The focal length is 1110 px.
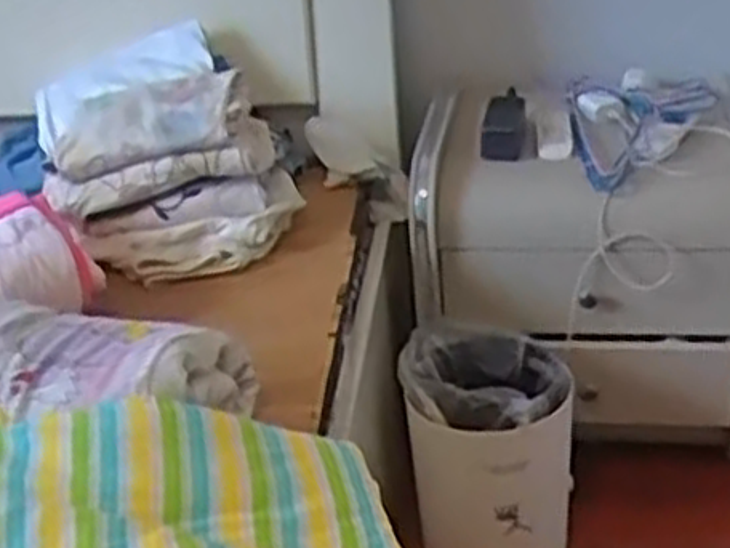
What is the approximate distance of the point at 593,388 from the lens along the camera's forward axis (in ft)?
4.956

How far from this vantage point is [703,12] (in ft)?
5.860

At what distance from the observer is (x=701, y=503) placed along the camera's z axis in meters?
1.543

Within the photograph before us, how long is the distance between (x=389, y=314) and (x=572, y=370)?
249mm

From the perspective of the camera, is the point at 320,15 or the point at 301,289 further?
the point at 320,15

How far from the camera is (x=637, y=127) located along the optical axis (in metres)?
1.611

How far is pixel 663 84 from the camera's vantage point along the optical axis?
174.0 cm

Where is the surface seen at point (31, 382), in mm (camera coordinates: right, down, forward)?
(-300, 97, 1015)

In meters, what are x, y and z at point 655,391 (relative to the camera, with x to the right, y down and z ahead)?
(0.411, 0.166, 1.558)

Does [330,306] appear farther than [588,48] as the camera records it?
No

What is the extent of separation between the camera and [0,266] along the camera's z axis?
1.281 meters

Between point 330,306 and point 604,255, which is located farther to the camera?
point 604,255

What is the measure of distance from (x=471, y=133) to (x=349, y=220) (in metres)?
0.221

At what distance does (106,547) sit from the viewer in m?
0.811

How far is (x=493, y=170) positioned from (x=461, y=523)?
0.497m

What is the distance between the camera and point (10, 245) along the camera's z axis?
1315 mm

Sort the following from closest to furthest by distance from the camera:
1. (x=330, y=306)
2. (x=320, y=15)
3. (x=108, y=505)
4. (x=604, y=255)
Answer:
(x=108, y=505)
(x=330, y=306)
(x=604, y=255)
(x=320, y=15)

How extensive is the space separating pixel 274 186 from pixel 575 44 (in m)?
0.590

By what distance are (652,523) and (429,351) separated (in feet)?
1.294

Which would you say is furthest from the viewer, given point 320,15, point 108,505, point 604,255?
point 320,15

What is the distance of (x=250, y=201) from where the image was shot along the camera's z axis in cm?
148.0

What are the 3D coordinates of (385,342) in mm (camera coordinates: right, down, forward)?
(25, 86, 1410)

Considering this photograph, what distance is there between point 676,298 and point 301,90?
25.81 inches
